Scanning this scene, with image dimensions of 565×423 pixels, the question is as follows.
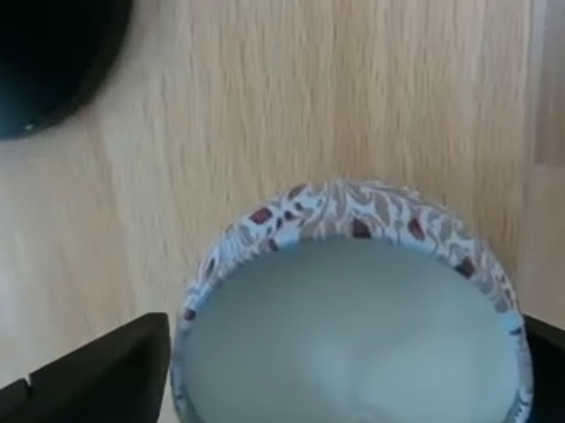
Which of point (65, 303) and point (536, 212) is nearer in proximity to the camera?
point (65, 303)

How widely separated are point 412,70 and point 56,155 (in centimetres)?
7.3

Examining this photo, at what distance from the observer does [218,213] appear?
0.110m

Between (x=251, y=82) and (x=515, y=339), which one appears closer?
(x=515, y=339)

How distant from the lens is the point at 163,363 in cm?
10.1

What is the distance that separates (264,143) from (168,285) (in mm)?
38

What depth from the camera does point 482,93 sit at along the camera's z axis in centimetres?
9.8

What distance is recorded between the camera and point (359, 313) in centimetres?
8.6

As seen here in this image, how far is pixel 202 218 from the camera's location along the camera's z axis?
11.1cm

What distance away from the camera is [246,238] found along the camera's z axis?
0.267ft

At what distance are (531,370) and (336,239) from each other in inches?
1.50

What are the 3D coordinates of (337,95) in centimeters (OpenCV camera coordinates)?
(1.0, -2.2, 10.1)

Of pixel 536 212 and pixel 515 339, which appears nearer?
pixel 515 339

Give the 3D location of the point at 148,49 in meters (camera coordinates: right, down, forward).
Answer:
(-0.025, -0.031, 0.102)

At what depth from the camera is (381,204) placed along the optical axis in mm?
80

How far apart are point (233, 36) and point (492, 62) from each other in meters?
0.047

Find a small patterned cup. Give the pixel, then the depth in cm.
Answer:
(350, 355), 8.9 cm

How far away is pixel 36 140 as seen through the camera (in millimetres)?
110
